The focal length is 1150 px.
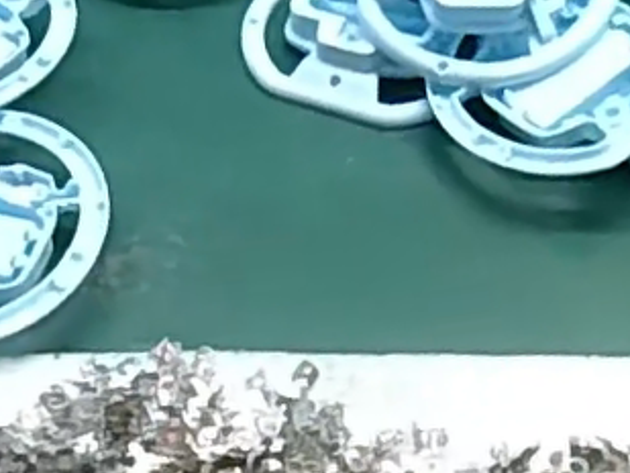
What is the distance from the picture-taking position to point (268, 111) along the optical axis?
46.1 cm

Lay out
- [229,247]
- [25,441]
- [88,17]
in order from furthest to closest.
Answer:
[88,17] → [229,247] → [25,441]

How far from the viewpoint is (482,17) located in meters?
0.44

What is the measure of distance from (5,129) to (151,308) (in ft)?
0.30

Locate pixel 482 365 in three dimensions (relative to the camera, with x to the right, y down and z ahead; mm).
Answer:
(53, 41, 379)

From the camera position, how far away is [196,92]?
468mm

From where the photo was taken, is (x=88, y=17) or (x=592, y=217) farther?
(x=88, y=17)

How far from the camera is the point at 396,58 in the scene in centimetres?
45.0

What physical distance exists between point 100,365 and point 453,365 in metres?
0.11

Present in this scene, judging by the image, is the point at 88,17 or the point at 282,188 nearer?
the point at 282,188

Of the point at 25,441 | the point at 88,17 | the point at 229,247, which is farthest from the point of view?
the point at 88,17

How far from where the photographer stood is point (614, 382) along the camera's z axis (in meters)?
0.38

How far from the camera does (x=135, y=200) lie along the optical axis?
42.9 centimetres

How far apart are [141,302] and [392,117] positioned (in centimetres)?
12.7

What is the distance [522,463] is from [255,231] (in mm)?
131

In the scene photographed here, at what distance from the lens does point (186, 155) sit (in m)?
0.45

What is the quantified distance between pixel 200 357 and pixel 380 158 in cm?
12.2

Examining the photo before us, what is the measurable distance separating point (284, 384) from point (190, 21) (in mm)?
195

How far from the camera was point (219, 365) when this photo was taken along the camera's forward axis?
368 millimetres

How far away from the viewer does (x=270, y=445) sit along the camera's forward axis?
0.34m

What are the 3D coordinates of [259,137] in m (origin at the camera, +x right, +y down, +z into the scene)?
(-0.022, -0.039, 0.454)

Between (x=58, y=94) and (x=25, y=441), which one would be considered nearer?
(x=25, y=441)

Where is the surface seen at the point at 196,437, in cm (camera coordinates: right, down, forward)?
(-3.5, 5.9, 33.9)
